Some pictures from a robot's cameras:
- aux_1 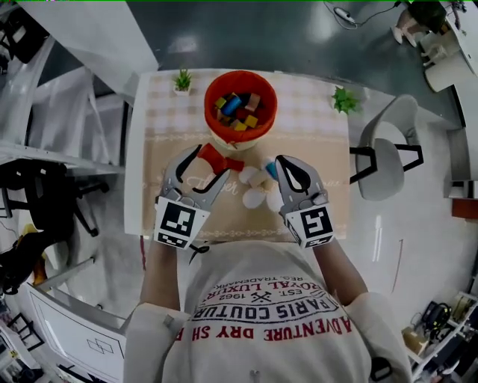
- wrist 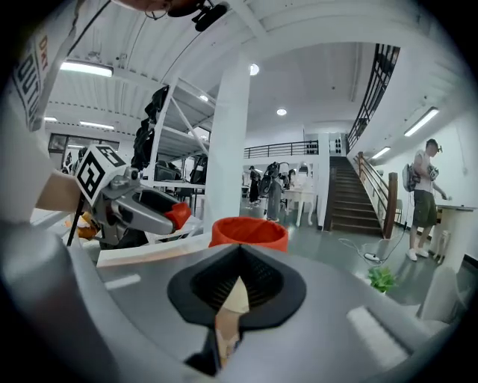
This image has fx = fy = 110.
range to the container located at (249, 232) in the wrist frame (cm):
33.6
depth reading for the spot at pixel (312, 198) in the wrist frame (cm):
230.9
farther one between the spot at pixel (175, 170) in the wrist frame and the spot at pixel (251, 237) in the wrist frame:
spot at pixel (175, 170) in the wrist frame
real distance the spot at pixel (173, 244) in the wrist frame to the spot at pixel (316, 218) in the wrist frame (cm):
347.0
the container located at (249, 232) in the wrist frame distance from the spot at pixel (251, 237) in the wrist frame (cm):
1.6
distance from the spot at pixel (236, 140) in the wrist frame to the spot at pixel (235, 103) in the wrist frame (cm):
36.2
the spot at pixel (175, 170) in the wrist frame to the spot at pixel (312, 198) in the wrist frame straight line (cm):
269.0
